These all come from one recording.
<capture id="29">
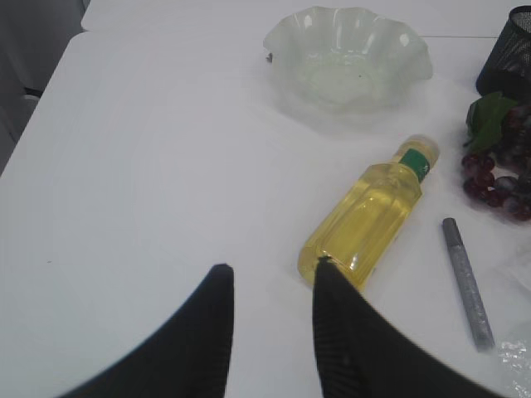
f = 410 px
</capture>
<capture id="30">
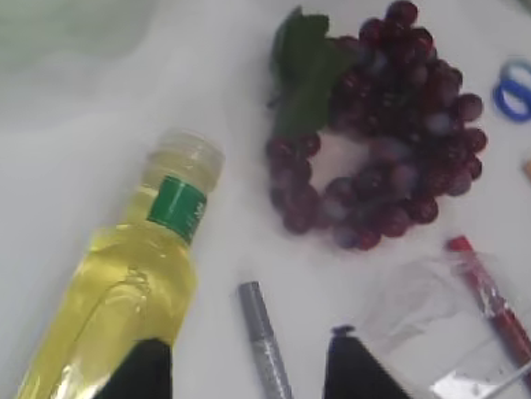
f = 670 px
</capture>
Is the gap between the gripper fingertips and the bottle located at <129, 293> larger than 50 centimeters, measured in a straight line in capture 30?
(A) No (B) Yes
A
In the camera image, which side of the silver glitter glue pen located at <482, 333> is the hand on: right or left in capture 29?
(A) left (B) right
A
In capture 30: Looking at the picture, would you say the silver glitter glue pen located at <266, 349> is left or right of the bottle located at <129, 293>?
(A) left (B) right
B
